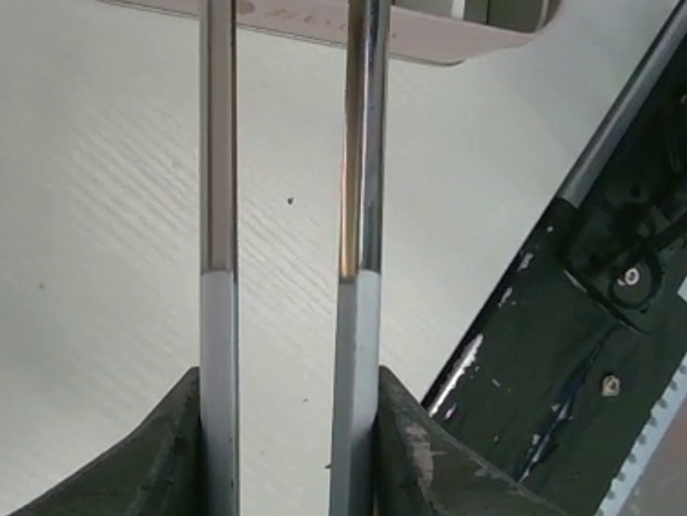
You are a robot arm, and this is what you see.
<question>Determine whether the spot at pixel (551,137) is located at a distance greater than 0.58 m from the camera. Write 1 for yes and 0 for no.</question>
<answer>0</answer>
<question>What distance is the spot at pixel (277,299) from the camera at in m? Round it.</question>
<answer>0.32 m or so.</answer>
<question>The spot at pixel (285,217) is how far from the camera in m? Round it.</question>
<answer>Maybe 0.32 m.</answer>
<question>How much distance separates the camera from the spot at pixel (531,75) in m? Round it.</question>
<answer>It's 0.37 m away.</answer>
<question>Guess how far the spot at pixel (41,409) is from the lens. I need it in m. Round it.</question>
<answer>I'd estimate 0.28 m.</answer>
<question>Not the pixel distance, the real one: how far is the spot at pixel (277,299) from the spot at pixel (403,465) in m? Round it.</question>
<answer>Somewhere around 0.23 m.</answer>
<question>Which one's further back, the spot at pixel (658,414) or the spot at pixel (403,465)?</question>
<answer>That would be the spot at pixel (658,414).</answer>
